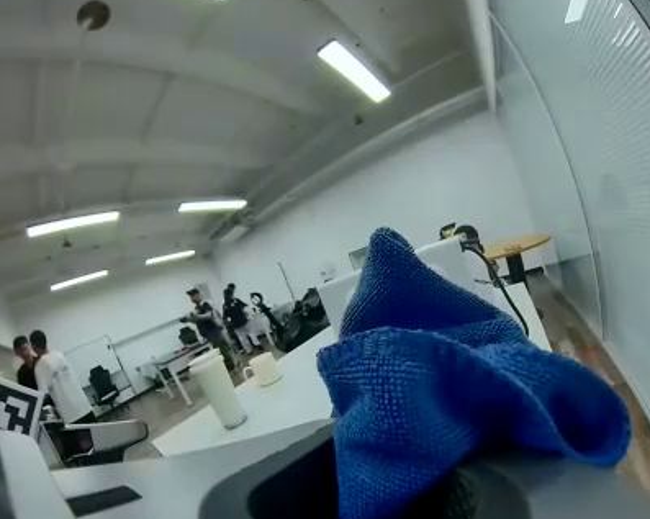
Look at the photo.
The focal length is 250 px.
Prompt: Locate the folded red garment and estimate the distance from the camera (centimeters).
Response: No folded red garment in view

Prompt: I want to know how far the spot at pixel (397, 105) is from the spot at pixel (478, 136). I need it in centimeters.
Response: ~126cm

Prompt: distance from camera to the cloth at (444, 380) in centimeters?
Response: ~6cm

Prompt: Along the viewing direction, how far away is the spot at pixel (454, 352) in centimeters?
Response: ~6cm

